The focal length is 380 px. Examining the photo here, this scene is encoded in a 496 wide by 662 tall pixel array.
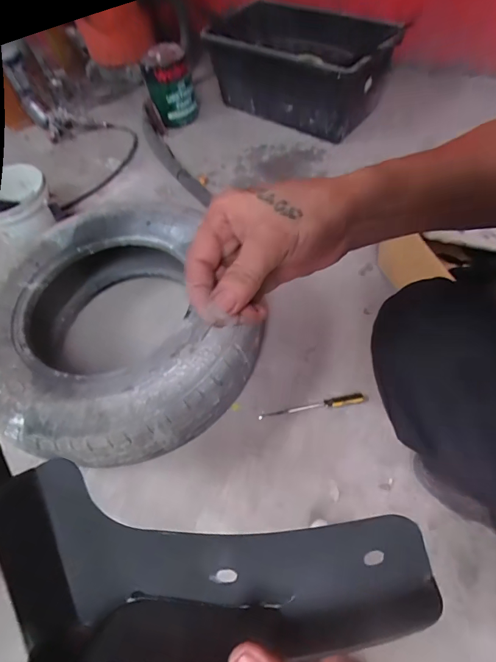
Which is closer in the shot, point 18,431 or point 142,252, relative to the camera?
point 18,431

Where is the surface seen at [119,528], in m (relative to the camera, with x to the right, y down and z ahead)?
(-0.079, 0.122, 0.237)

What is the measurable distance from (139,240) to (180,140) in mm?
516

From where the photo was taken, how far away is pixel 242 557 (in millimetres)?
231

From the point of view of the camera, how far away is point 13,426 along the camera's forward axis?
63.7 cm

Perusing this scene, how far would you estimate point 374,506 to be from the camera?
27.27 inches

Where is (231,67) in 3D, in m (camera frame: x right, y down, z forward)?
(-0.048, -0.757, 1.108)

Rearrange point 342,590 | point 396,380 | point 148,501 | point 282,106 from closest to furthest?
point 342,590 → point 396,380 → point 148,501 → point 282,106

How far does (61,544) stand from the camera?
0.24m

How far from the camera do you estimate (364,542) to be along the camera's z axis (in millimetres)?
232

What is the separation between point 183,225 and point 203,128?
0.58 metres

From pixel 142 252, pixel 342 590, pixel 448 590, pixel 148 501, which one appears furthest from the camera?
pixel 142 252

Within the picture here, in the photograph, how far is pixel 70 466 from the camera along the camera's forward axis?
0.781 ft

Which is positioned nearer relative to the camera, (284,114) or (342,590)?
(342,590)

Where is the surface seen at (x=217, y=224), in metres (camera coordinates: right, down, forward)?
(-0.020, -0.071, 0.255)

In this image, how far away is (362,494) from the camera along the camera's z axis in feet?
2.32

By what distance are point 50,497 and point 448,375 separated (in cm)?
33.2

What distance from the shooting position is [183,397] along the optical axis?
2.079 feet

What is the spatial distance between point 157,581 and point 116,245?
743mm

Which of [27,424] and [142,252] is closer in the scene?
[27,424]

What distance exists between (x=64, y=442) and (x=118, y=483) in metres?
0.19

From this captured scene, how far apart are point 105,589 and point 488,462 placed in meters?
0.33

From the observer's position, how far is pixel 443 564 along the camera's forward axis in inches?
24.72
